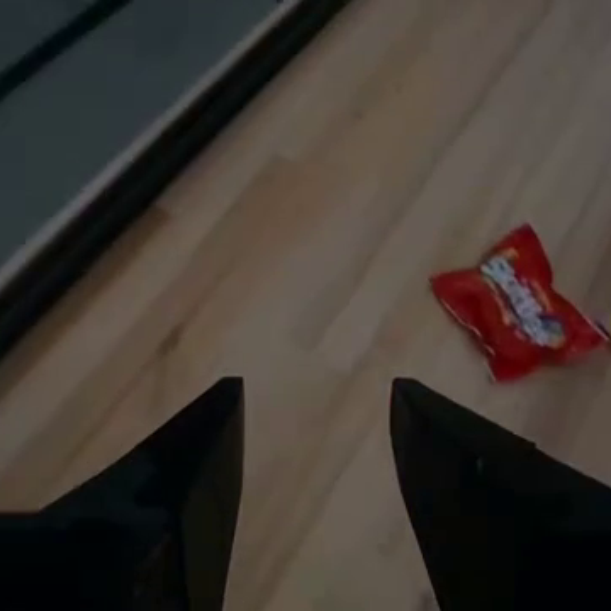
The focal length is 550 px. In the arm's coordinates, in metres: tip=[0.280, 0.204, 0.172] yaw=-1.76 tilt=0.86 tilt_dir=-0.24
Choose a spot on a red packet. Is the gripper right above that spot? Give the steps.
Red packet: pixel (516, 304)
Going straight down, the gripper lands at: (279, 529)
Offset right in the image ≈ 0.131 m
Offset up in the image ≈ 0.114 m
Image right, in the arm's axes = (cos(yaw), sin(yaw)) = (cos(-1.76), sin(-1.76)) = (-0.188, -0.982)
Image up, in the arm's axes = (-sin(yaw), cos(yaw)) = (0.982, -0.188)
Move = offset right × image right + offset up × image up = 0.131 × (-0.188, -0.982) + 0.114 × (0.982, -0.188) = (0.087, -0.150) m
Target = tip + move = (0.280, 0.204) + (0.087, -0.150) = (0.367, 0.054) m
Length of the move = √(0.087² + (-0.150)²) = 0.173 m
Lined up (within 0.02 m)? 0.173 ≥ 0.02, so no
